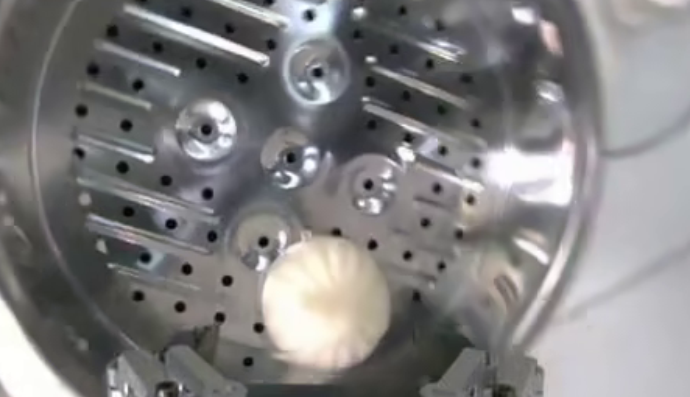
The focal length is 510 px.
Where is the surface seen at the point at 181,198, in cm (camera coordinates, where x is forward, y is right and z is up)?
(28.8, -9.5, 0.0)

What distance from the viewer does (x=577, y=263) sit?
0.880 feet

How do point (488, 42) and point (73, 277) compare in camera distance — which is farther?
point (488, 42)

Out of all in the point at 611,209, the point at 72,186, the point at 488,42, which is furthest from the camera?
the point at 611,209

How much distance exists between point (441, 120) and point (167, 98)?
16.3 centimetres

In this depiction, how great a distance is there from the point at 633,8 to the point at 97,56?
44.9 centimetres

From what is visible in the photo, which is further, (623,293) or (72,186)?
(623,293)

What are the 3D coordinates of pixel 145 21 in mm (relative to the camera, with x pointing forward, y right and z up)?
(268, -108, 96)

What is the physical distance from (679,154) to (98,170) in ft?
1.814

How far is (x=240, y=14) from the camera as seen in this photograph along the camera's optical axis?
0.282 m

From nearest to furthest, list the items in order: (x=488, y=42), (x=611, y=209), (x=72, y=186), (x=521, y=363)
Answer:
(x=521, y=363), (x=72, y=186), (x=488, y=42), (x=611, y=209)

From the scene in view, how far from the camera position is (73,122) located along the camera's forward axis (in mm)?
264

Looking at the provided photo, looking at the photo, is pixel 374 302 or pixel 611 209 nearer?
pixel 374 302

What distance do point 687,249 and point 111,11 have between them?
0.590m

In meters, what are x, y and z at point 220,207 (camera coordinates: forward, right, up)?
(0.294, -0.074, -0.006)

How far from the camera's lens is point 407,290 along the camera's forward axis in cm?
33.2

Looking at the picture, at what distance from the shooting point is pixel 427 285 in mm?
335

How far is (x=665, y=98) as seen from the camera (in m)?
0.541

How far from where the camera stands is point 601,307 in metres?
0.544

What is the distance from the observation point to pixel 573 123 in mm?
278

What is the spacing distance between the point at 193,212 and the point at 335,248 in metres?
0.085

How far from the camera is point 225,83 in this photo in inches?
11.20

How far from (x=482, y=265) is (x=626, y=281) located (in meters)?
0.301
